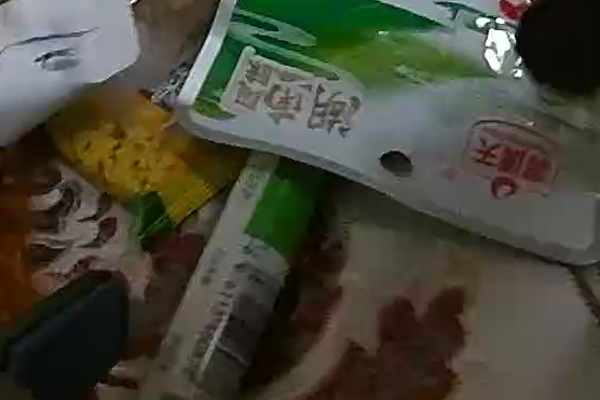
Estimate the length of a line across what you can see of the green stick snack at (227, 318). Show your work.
Actual size ~ 1.7 cm
Opposite edges: (181, 299), (262, 333)
Size in pixels = sqrt((262 - 181)**2 + (333 - 299)**2) = 88 px
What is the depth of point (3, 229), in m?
0.167
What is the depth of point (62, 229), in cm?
17.0
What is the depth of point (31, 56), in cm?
15.1
